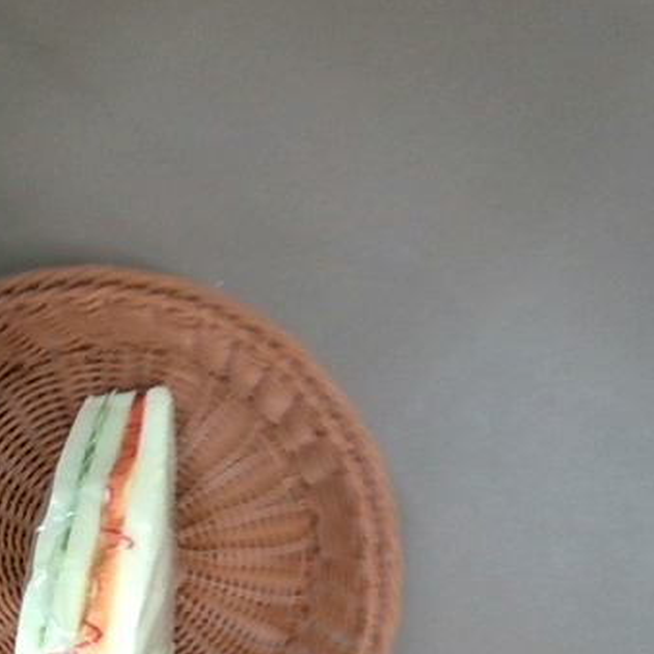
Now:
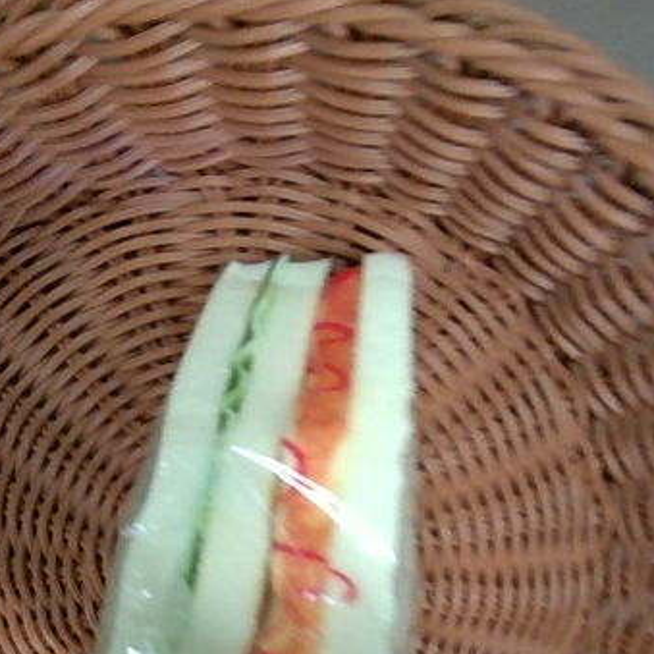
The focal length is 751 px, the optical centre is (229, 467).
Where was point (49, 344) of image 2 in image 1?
[4, 444]
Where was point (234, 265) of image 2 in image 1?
[94, 395]
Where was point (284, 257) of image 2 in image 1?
[120, 388]
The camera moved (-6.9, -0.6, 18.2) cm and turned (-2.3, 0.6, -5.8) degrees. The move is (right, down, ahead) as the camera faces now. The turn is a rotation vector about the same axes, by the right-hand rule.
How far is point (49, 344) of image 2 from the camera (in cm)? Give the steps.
In image 1: (4, 444)
Lens distortion: small
With the camera's turn undone = (4, 444) rotated by (2.3, -0.6, 5.8) degrees = (0, 391)
Shift in x = 0 - 49 = -49 px
Pixels from centre = 0 - 229 = -229 px
Depth = (focal length * move right - pixels from centre * move ahead) / shift = (751 * (-6.9) - (-229) * 18.2) / (-49) = (-5181.9 - (-4167.8)) / (-49) = -1014.1 / (-49) = 20.7 cm
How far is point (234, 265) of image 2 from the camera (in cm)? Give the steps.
In image 1: (94, 395)
Lens distortion: small
With the camera's turn undone = (94, 395) rotated by (2.3, -0.6, 5.8) degrees = (95, 351)
Shift in x = 95 - 234 = -139 px
Pixels from centre = 95 - 229 = -134 px
Depth = (focal length * move right - pixels from centre * move ahead) / shift = (751 * (-6.9) - (-134) * 18.2) / (-139) = (-5181.9 - (-2438.8)) / (-139) = -2743.1 / (-139) = 19.7 cm
